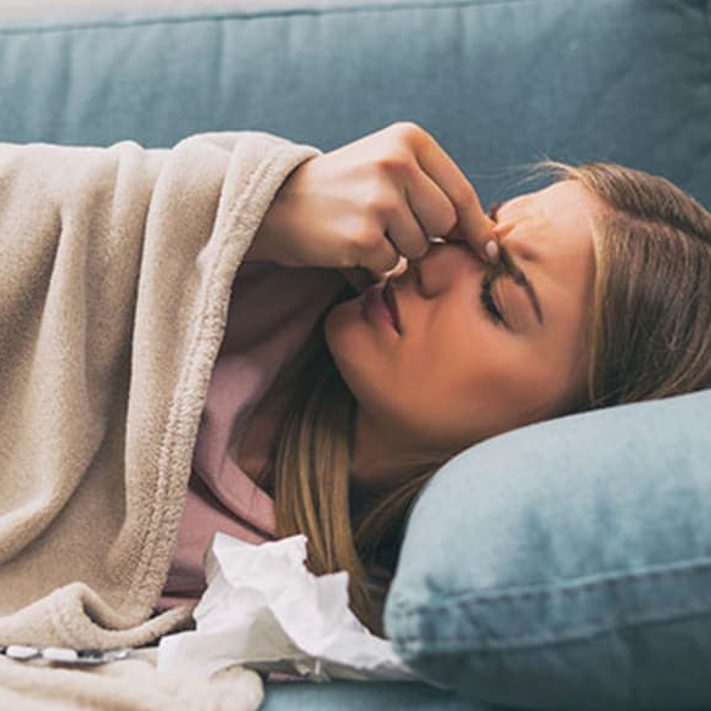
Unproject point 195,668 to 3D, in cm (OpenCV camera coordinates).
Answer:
(-11, 22, 95)

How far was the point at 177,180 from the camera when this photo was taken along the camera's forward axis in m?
1.14

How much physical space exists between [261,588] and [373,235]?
0.96 feet

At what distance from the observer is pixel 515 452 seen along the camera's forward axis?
92cm

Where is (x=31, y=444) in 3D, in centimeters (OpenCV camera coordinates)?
(-27, 7, 114)

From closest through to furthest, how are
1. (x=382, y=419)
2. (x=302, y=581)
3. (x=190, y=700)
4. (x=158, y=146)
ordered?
1. (x=190, y=700)
2. (x=302, y=581)
3. (x=382, y=419)
4. (x=158, y=146)

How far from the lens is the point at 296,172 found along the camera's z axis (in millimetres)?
1150

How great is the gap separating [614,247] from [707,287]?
90 mm

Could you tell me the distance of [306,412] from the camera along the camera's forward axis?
127 cm

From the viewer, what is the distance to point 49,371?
1133 mm

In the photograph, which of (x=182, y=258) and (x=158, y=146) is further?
(x=158, y=146)

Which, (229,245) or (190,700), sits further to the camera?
(229,245)

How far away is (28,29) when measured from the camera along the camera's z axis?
1.62 metres

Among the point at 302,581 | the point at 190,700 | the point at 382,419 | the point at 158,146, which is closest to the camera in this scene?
the point at 190,700

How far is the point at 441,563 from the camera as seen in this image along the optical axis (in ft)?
2.75

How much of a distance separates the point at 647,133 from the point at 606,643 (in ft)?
2.68

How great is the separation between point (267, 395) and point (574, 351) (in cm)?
31

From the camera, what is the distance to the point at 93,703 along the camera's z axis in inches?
34.4

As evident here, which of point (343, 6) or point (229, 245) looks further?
point (343, 6)

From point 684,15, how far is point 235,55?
504 millimetres

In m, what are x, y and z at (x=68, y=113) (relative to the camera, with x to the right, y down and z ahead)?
(-0.32, -0.27, 1.55)

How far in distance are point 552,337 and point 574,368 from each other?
0.03m

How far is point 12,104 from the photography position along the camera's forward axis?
1.56 meters
